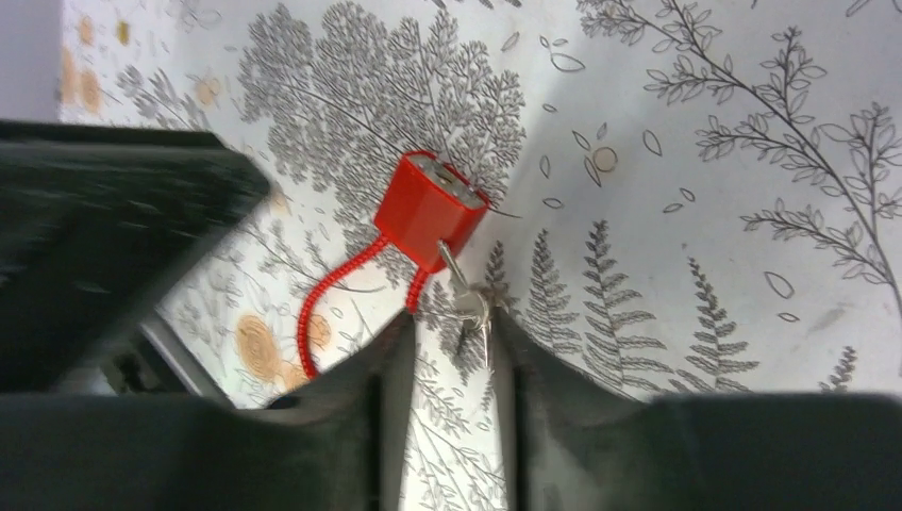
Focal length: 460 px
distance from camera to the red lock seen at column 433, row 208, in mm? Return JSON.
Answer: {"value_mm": 154}
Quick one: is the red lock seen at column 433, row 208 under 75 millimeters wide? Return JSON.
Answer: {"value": true}
